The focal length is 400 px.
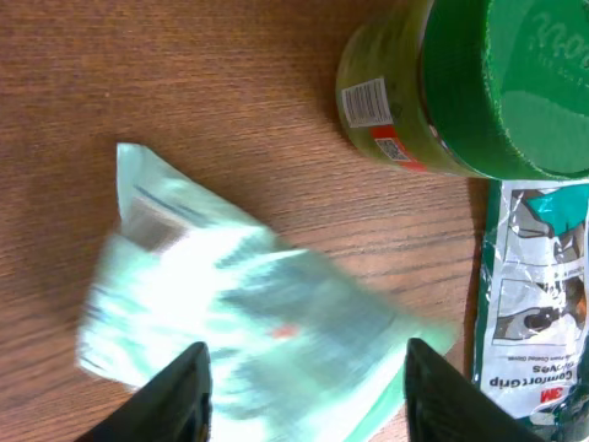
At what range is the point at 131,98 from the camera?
147mm

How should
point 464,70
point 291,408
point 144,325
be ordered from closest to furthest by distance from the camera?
point 464,70, point 144,325, point 291,408

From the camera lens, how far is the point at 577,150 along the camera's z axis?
10.3 cm

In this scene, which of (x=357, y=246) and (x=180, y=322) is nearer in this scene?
(x=180, y=322)

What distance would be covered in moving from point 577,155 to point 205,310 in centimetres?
13.0

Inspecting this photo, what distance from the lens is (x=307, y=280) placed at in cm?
17.1

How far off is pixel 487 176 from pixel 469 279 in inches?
4.23

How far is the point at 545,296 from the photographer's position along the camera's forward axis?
0.197 meters

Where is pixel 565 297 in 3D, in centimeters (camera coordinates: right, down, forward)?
(14.1, 4.0, 20.0)

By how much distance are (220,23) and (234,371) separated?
0.447 ft

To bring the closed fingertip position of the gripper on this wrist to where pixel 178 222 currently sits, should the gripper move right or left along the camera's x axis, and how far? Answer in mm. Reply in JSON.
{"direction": "left", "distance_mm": 42}

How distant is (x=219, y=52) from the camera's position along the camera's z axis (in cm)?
15.3

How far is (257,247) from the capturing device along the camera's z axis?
15.4cm

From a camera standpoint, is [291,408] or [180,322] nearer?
[180,322]

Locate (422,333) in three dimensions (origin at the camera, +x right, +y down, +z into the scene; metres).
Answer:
(0.066, 0.058, 0.203)

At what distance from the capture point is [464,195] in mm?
199

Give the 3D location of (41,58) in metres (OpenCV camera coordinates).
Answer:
(-0.085, -0.055, 0.136)

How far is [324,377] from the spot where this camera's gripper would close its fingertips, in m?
0.086

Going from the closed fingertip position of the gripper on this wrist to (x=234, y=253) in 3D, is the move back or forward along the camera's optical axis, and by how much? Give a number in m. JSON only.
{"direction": "forward", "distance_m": 0.053}

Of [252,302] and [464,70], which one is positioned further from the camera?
[252,302]

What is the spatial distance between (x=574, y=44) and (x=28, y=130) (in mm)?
168

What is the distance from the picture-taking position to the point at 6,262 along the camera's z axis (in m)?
0.142

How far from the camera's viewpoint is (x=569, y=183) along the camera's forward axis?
0.189 m

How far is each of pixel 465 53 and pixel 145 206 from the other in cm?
11.0

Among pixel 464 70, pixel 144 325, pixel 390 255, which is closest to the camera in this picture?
pixel 464 70

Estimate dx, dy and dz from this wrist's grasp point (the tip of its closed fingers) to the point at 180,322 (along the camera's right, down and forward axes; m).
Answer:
(-0.045, 0.004, 0.054)

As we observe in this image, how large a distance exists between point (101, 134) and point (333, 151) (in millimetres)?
91
